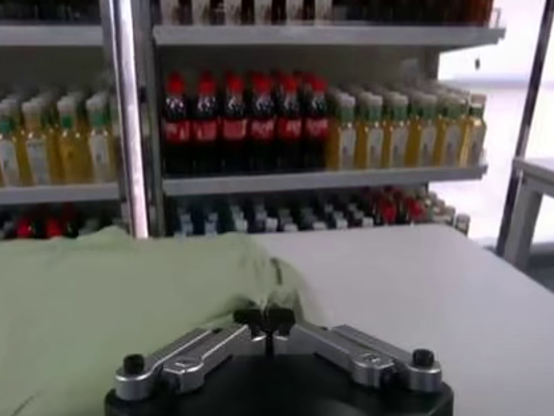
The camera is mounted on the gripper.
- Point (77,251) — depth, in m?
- Its depth is about 0.535m.
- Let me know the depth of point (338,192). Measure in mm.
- 1431mm.
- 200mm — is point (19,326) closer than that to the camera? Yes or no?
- no
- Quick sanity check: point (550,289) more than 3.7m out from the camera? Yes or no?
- no
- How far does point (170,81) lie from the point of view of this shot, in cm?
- 103.4cm from the camera.
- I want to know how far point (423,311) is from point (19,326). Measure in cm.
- ~38.6cm
